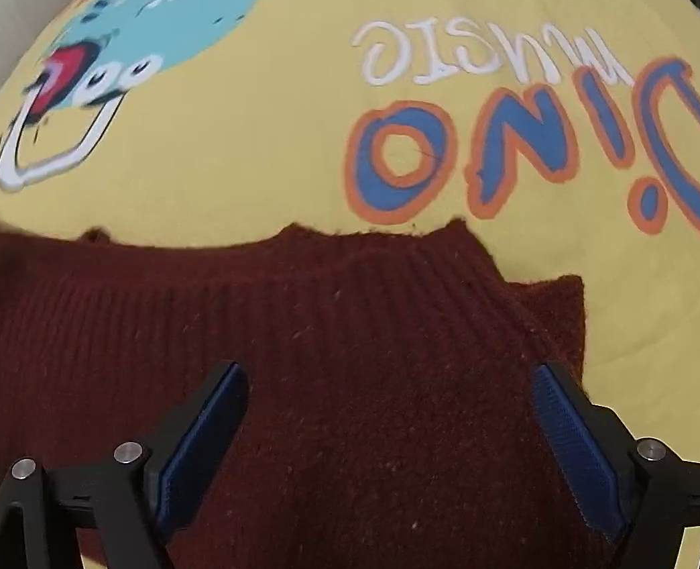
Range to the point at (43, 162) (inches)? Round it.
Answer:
Roughly 15 in.
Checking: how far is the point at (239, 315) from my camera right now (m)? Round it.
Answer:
Roughly 0.24 m.
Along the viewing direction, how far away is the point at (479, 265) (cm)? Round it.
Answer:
Roughly 21 cm.
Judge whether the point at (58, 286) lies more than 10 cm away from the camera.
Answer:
Yes.
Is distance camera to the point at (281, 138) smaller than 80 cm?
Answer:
Yes.
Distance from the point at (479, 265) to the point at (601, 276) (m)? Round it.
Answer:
Roughly 0.08 m.
